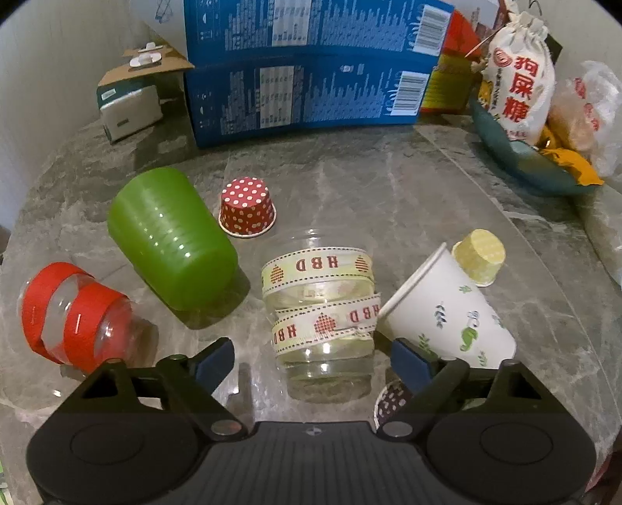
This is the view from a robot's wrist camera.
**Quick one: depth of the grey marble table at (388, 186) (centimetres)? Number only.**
27.7

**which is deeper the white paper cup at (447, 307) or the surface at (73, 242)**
surface at (73, 242)

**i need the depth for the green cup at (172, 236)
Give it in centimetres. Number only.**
15.3

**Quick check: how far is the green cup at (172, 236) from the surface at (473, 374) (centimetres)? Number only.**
16.3

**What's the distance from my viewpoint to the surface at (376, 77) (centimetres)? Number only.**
28.2

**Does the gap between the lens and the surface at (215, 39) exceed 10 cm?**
Yep.

